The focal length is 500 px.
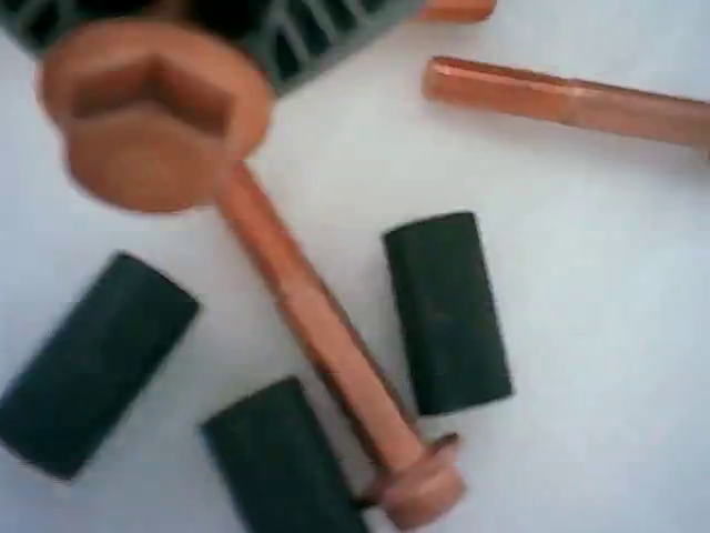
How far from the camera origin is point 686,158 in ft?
0.675

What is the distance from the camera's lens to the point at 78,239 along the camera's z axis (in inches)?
9.16

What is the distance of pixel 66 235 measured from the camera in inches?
9.17

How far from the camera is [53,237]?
0.766 feet

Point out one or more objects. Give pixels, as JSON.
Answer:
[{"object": "copper bolt", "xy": [156, 111]}]

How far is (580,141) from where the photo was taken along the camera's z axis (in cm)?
20.8

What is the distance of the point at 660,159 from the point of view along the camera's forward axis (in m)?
0.207
